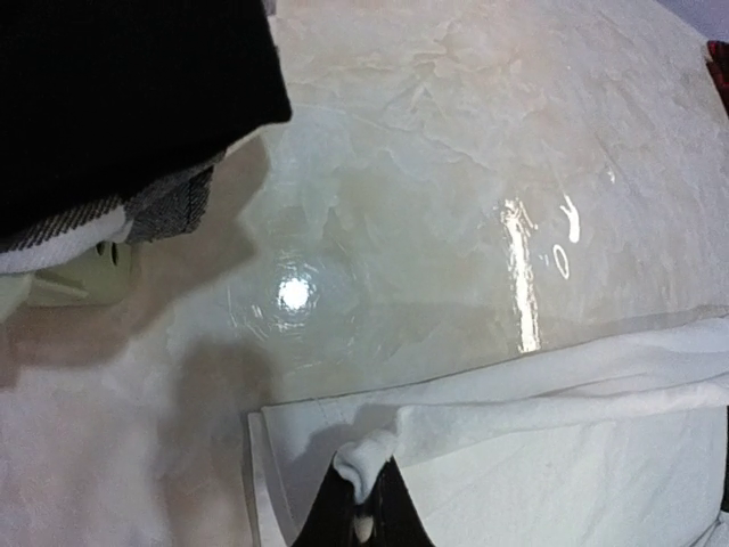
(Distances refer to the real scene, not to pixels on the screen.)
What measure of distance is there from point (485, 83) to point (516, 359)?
14.7cm

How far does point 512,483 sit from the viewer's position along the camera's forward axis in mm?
150

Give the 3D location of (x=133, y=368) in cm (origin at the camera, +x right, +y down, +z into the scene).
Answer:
(-8.6, 3.8, 12.5)

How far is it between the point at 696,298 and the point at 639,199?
0.304 ft

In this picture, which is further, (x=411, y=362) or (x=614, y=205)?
(x=614, y=205)

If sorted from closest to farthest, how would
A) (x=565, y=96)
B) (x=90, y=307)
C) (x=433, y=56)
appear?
1. (x=90, y=307)
2. (x=433, y=56)
3. (x=565, y=96)

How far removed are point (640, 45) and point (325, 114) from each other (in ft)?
1.112

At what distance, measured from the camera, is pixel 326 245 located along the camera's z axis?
0.153 m

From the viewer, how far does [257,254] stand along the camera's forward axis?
14.5 cm

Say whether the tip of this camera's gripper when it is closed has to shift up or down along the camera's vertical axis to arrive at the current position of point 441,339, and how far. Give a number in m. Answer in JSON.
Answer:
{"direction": "up", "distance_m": 0.023}

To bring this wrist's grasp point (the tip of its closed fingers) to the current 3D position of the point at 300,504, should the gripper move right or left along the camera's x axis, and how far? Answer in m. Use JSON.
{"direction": "left", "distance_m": 0.024}

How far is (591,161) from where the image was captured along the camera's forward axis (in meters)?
0.203

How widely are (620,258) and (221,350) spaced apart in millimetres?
216

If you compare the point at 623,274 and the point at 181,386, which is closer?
the point at 181,386

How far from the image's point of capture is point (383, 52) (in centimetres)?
17.9

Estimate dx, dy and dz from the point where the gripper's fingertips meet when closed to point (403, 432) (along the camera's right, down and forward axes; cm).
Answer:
(1.6, 1.2, 5.1)

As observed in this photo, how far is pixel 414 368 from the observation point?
15.1cm

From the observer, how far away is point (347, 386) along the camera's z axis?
0.144 meters

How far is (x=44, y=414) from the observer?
111 millimetres

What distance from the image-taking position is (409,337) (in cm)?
15.4

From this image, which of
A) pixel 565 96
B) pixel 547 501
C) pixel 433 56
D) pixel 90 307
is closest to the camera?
pixel 90 307

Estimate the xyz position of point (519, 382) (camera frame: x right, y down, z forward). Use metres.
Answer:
(0.072, 0.053, 0.163)

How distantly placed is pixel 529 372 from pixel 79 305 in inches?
7.69

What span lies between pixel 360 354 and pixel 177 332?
2.78 inches

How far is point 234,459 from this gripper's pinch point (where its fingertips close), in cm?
6.3

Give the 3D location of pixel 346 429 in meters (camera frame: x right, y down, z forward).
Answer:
(-0.006, 0.062, 0.140)

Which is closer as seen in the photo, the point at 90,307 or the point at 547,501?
the point at 90,307
